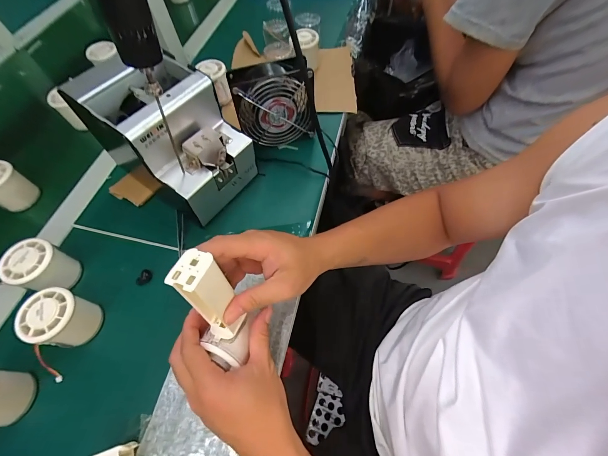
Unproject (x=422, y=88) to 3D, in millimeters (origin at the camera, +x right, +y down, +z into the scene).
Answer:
(305, -360, 745)

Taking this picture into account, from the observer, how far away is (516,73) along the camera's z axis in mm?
491

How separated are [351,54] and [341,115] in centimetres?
19.3

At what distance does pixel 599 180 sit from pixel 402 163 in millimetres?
544

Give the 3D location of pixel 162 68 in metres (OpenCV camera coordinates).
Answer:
(-0.186, -0.209, 0.379)

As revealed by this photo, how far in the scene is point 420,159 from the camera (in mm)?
705

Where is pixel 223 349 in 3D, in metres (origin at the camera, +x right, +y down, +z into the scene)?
(-0.077, 0.116, 0.276)

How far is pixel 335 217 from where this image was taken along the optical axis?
0.945 metres

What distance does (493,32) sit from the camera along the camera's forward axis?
42.5 cm

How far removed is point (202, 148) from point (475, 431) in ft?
1.312

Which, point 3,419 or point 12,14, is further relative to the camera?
point 12,14

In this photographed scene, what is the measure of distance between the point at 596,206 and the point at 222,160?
36.2cm

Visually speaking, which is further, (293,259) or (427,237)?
(427,237)

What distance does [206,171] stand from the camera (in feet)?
1.200

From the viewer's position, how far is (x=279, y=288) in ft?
0.895

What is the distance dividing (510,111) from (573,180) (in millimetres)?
403

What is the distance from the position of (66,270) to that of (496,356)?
0.492m

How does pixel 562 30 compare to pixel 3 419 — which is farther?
pixel 562 30

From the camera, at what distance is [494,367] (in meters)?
0.250

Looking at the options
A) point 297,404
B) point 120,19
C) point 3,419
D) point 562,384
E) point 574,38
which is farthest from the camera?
point 297,404

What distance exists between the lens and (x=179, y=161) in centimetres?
35.4

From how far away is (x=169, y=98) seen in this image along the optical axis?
1.081ft

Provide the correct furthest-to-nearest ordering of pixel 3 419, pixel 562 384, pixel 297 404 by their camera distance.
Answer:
pixel 297 404
pixel 3 419
pixel 562 384
